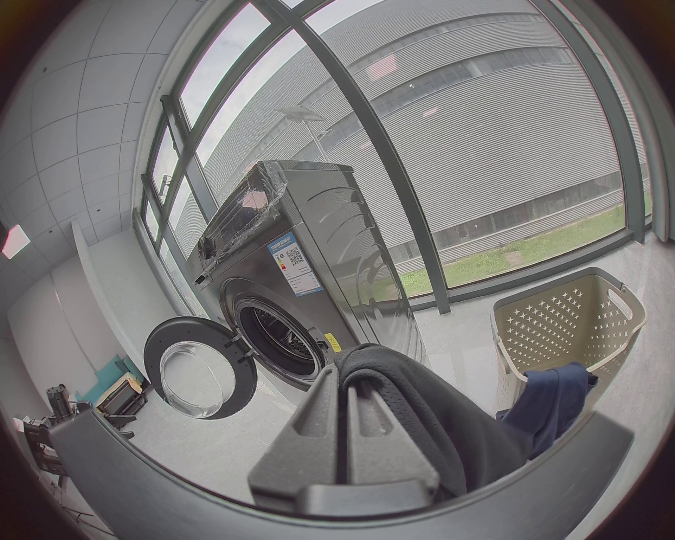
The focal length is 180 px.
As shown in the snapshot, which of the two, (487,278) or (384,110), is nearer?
(384,110)

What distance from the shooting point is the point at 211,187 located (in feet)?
4.673

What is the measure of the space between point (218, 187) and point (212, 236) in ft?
4.679

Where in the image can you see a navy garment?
(551, 407)

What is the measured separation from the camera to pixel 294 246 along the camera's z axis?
0.290 m

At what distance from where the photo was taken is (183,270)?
7.600 ft

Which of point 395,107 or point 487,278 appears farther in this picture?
point 487,278

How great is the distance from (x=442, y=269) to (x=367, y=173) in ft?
2.255

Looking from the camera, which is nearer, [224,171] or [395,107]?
[395,107]

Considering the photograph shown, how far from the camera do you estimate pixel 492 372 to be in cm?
49.1

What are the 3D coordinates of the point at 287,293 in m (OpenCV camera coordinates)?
(-0.101, 0.047, 0.350)

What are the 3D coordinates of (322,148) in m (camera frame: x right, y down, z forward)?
(-0.090, -0.678, 0.905)

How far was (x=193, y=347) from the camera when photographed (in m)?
0.504

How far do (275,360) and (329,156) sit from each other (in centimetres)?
103.3

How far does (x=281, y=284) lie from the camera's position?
0.346 meters

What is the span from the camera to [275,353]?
624 mm

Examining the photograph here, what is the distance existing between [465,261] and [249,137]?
64.60 inches

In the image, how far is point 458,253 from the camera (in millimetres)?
907
